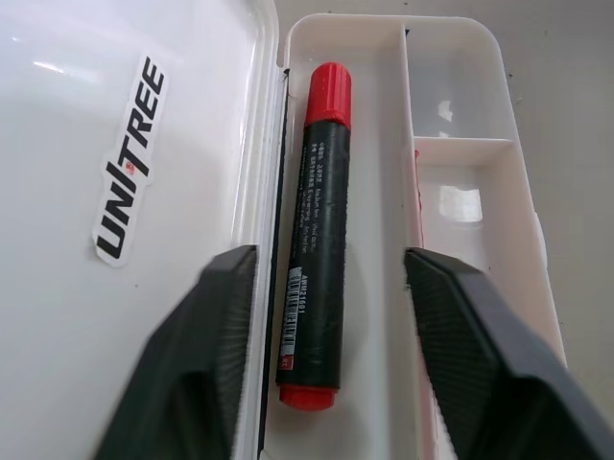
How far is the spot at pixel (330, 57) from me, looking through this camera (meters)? 0.164 m
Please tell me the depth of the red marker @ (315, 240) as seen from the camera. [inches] 4.8 in
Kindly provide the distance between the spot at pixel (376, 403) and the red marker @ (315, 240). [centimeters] 5.4 cm
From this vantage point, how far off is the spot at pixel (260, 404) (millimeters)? 111 mm
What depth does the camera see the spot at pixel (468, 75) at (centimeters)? 15.7 cm
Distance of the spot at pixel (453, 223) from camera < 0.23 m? yep
